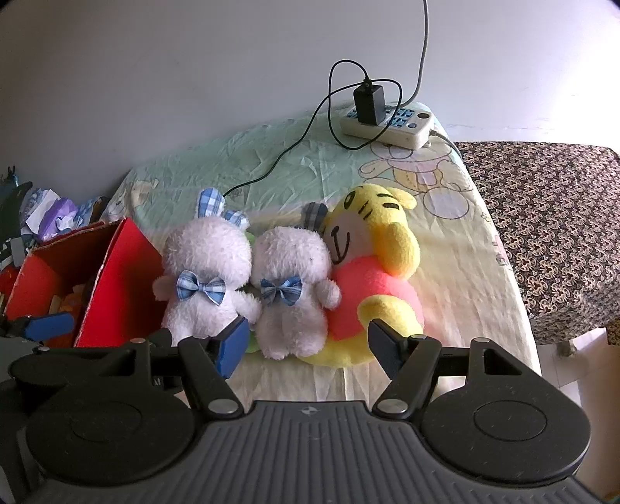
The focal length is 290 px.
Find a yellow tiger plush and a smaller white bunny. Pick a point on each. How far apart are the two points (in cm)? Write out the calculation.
Yellow tiger plush: at (380, 264), depth ≈ 23.2 cm
Smaller white bunny: at (291, 294), depth ≈ 23.2 cm
Gap across the image ≈ 7.7 cm
Depth gap = 23.2 − 23.2 = 0.0 cm
Distance = √(gap across the image² + depth gap²) = √(7.7² + 0.0²) = 7.7 cm
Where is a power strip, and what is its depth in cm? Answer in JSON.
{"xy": [395, 126], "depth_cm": 43.8}
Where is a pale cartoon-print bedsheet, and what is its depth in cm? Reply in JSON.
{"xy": [457, 248], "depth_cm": 31.1}
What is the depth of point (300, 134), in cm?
54.0
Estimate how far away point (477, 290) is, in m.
0.274
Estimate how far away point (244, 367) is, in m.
0.281
